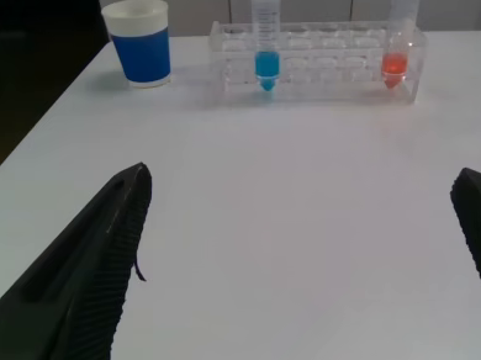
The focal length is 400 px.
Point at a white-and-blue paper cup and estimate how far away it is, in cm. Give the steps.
Position in the image: (136, 16)
Edge pixels: (115, 44), (168, 41)
Apparent size = sqrt((168 - 115)^2 + (44 - 41)^2) = 53 px
Actual size: about 6.3 cm
Depth = focal length * actual size / apparent size = 400 * 6.3 / 53 = 47.5 cm
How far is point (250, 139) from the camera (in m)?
0.412
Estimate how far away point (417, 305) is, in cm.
26.1
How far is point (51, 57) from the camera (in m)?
2.609
